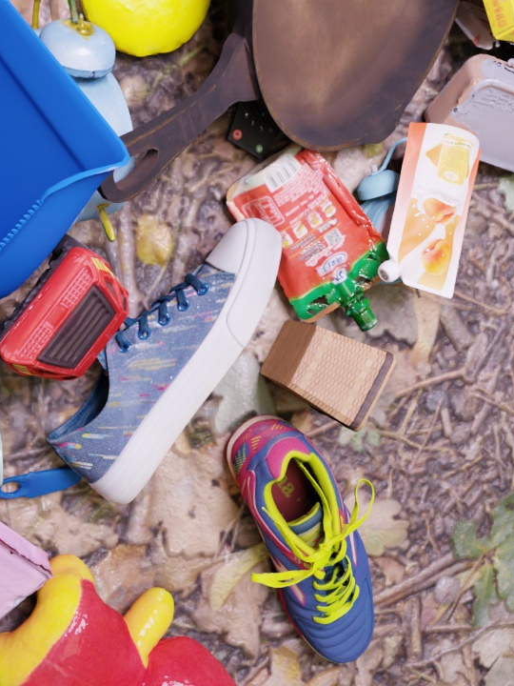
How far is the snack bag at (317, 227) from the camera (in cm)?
66.5
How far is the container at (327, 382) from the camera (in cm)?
66.5
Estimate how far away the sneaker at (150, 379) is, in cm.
63.2
